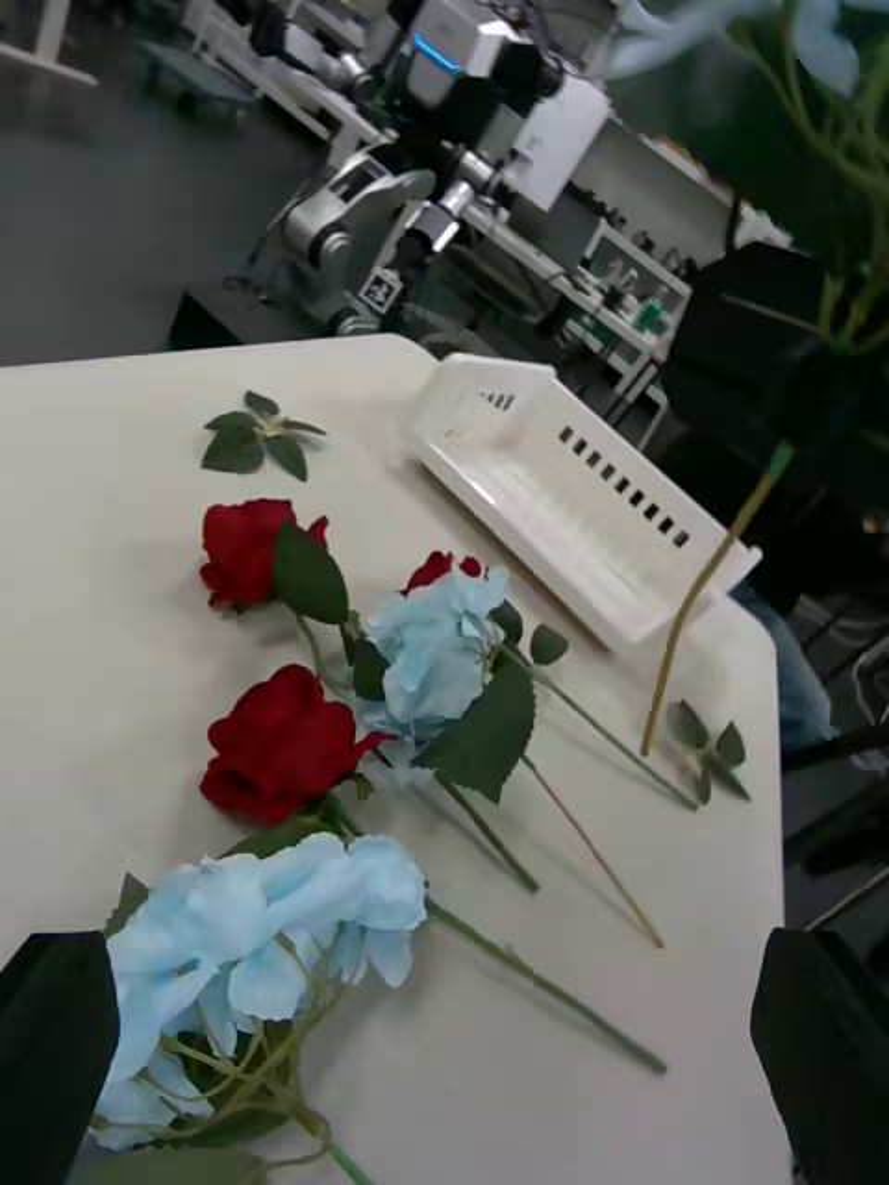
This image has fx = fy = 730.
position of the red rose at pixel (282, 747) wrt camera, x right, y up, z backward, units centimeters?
-7.5, -7.3, -34.4
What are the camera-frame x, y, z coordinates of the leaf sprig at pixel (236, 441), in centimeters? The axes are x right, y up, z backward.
-17.5, 13.0, -62.1
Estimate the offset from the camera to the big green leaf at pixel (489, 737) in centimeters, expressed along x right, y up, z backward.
2.7, -7.9, -39.8
